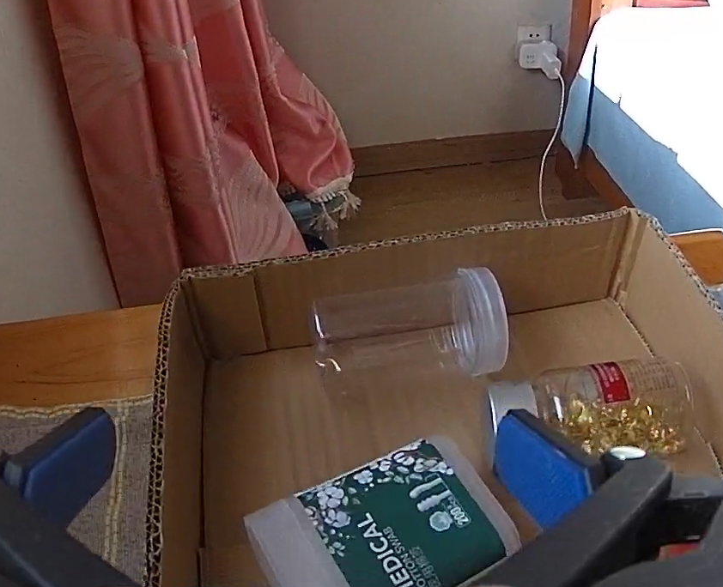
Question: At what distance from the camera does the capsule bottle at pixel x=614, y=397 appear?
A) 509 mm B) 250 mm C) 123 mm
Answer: B) 250 mm

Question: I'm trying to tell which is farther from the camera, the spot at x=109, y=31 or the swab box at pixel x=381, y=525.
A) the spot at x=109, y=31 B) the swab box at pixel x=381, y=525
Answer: A) the spot at x=109, y=31

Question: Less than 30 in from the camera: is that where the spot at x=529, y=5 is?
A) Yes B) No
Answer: B) No

